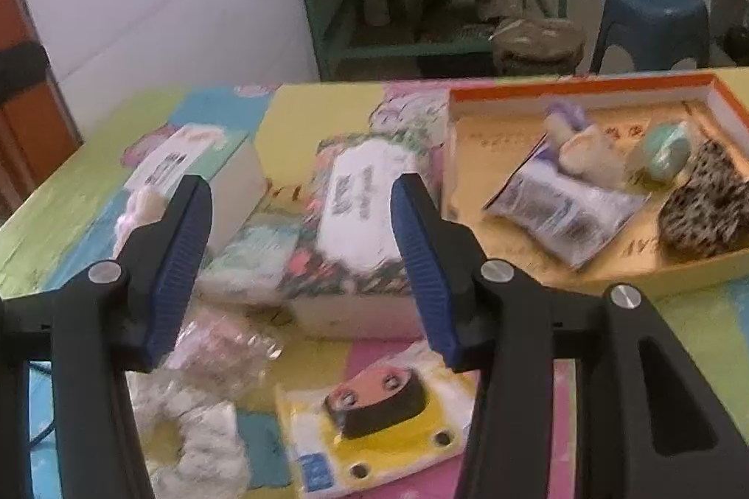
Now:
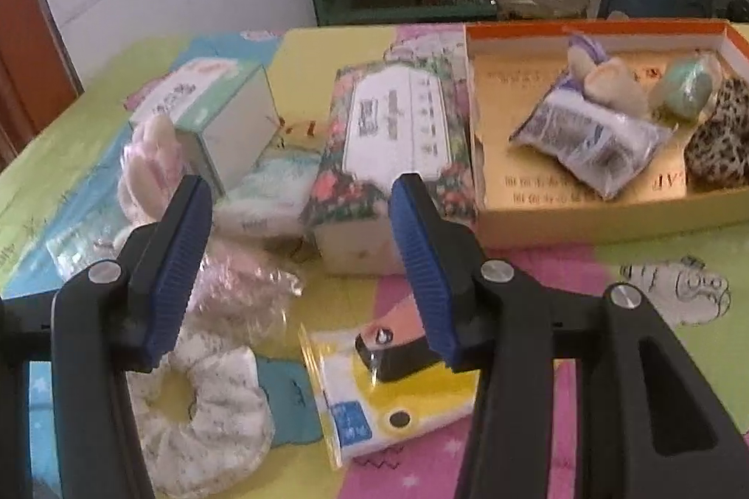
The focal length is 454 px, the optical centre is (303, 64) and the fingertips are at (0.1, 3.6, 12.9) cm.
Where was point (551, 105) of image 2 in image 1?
[524, 177]
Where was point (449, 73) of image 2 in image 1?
[426, 144]
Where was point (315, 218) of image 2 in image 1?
[289, 292]
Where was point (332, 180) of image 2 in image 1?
[305, 258]
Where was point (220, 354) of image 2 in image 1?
[204, 407]
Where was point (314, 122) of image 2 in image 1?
[300, 186]
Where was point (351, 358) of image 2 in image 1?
[320, 415]
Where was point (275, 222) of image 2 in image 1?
[254, 292]
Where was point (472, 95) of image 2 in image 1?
[451, 160]
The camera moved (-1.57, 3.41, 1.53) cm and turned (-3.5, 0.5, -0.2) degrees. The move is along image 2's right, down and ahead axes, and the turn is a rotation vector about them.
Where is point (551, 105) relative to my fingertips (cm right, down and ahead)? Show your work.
Same point in image 1: (524, 177)
Lens distortion: too large to triangulate
Depth by eye ≈ 27.2 cm
Right of the camera ≈ 16.7 cm
Down from the camera ≈ 2.7 cm
Offset = (right, down, depth) − fingertips = (16.7, 2.7, 27.2) − (0.1, 3.6, 12.9) = (16.6, -0.9, 14.3) cm
Would closing now pinch that exact spot? no
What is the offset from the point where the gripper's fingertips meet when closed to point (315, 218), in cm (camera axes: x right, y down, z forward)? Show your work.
Same point in image 1: (289, 292)
Lens distortion: too large to triangulate
Depth by eye ≈ 21.7 cm
Right of the camera ≈ 0.6 cm
Down from the camera ≈ 7.7 cm
Offset = (right, down, depth) − fingertips = (0.6, 7.7, 21.7) − (0.1, 3.6, 12.9) = (0.5, 4.1, 8.8) cm
Would closing now pinch that exact spot? no
